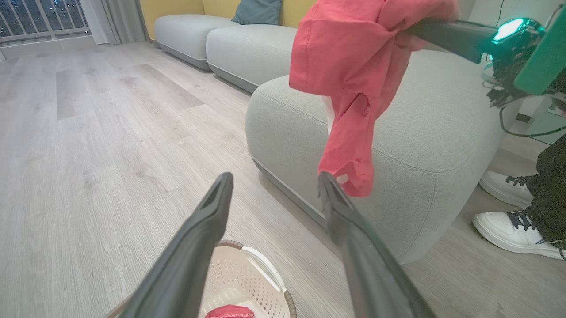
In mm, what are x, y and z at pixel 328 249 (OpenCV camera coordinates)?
(130, 267, 589)

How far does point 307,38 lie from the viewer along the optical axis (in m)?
0.194

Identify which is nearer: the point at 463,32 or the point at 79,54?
the point at 463,32

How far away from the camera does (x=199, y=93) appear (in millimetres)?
1478

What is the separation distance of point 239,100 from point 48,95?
4.386ft

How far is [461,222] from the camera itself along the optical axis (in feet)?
2.205

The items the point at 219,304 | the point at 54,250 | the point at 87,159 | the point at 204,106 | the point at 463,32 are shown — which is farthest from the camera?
the point at 204,106

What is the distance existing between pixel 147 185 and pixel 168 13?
2.507 metres

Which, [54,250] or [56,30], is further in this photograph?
[56,30]

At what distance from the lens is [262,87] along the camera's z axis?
2.011 feet

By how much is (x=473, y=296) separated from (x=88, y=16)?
4.224 m

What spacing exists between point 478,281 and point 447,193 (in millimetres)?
389

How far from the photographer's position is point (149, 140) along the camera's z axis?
1.002 m

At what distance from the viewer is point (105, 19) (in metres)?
2.740

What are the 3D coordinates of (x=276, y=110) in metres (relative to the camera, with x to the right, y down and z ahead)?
(-0.013, -0.107, 0.551)

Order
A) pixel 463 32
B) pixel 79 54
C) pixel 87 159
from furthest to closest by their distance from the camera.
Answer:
1. pixel 79 54
2. pixel 87 159
3. pixel 463 32

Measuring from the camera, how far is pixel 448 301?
0.489 meters

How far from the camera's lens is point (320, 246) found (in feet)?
1.964

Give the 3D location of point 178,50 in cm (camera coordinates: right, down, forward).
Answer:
(-96.8, -96.4, 202.6)

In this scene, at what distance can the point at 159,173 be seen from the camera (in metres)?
0.816

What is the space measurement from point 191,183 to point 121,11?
3.362 m

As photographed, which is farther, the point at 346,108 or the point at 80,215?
the point at 80,215

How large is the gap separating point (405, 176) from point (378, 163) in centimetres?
4.7
